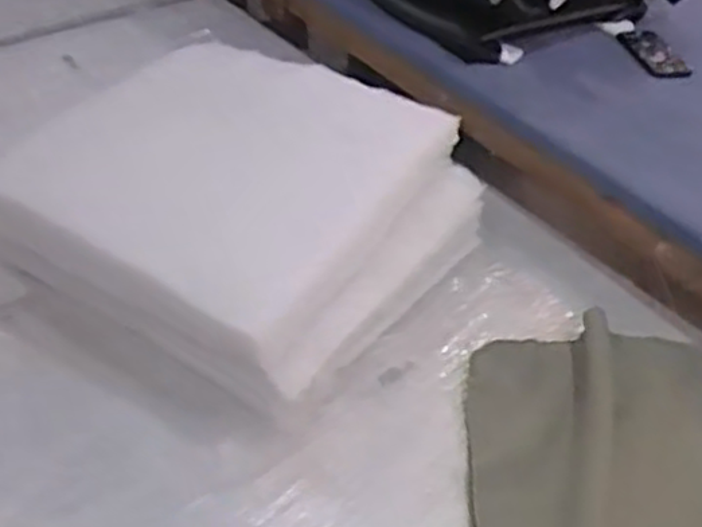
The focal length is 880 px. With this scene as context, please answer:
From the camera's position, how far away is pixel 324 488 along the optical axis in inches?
40.40

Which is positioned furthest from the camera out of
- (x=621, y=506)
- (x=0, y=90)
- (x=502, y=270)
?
(x=0, y=90)

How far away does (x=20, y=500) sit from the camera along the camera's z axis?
0.977 metres

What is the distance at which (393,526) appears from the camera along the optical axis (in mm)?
1003

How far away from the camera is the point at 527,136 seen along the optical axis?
59.57 inches

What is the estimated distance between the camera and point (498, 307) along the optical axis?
128.4cm

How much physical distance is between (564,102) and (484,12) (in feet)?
0.721

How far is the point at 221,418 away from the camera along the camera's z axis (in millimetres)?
1075

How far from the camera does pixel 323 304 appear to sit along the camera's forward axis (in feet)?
3.673

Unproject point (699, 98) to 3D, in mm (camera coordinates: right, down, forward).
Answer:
(594, -280, 1525)

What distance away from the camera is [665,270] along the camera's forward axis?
1.397 meters

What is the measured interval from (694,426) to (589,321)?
0.624 ft

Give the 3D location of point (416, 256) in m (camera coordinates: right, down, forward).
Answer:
(0.091, -0.010, 1.241)

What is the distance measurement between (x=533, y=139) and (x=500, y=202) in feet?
0.547

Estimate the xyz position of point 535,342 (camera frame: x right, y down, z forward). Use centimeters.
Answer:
(25.5, 10.9, 122.4)

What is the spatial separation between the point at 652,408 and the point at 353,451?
0.391 m

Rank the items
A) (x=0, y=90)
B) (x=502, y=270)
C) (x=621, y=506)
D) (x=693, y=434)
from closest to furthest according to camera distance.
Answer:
(x=621, y=506)
(x=693, y=434)
(x=502, y=270)
(x=0, y=90)

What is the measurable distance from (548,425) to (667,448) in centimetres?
14.5

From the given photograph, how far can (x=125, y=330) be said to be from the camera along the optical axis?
44.74 inches

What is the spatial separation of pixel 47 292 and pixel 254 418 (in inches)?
13.73

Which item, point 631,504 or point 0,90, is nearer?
point 631,504

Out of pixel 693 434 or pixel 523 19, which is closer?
pixel 693 434
